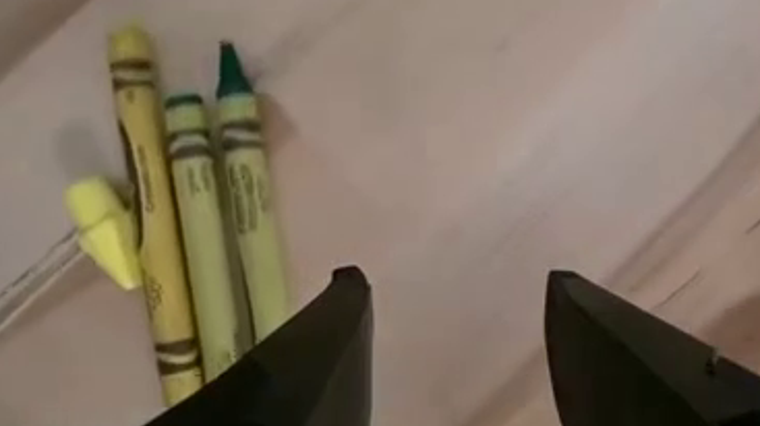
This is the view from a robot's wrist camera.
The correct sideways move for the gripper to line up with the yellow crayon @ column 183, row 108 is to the left.
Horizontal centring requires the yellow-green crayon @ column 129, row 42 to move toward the right.
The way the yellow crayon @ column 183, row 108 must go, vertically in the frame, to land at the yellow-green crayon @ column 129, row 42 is up.
